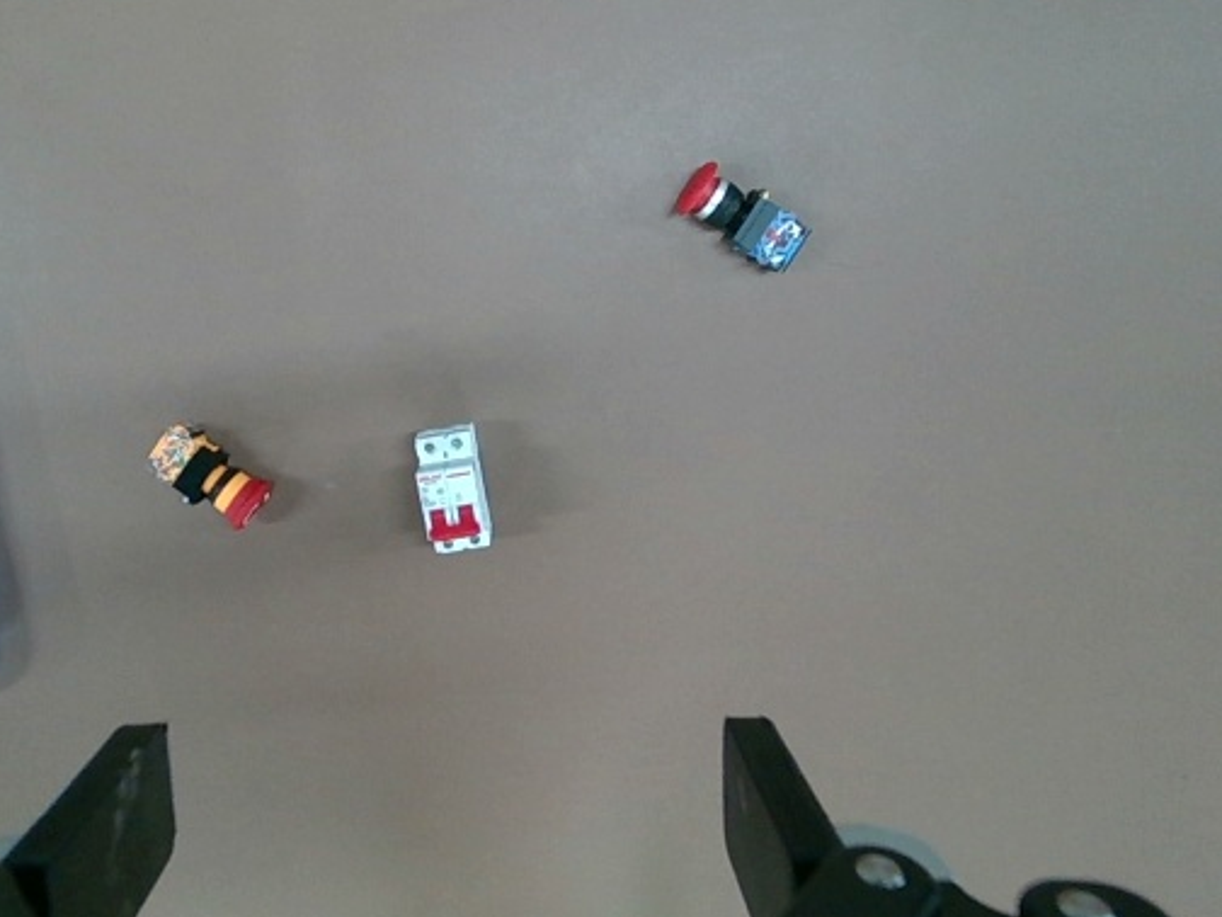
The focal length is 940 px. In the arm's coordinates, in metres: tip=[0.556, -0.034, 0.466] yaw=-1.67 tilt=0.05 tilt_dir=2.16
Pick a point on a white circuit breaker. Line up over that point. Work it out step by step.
White circuit breaker: pixel (459, 525)
Going straight down, the gripper lands at: (514, 379)
Error right in the image ~ -0.033 m
Error up in the image ~ -0.082 m
Image right, in the arm's axes = (cos(yaw), sin(yaw)) = (cos(-1.67), sin(-1.67)) = (-0.099, -0.995)
Image up, in the arm's axes = (-sin(yaw), cos(yaw)) = (0.995, -0.099)
Move = error right * image right + error up * image up = -0.033 * (-0.099, -0.995) + (-0.082) * (0.995, -0.099) = (-0.078, 0.041) m
Target = tip + move = (0.556, -0.034) + (-0.078, 0.041) = (0.478, 0.007) m
Distance to move = sqrt((-0.078)**2 + 0.041**2) = 0.088 m
Already lined up (within 0.02 m)? 0.088 >= 0.02, so no
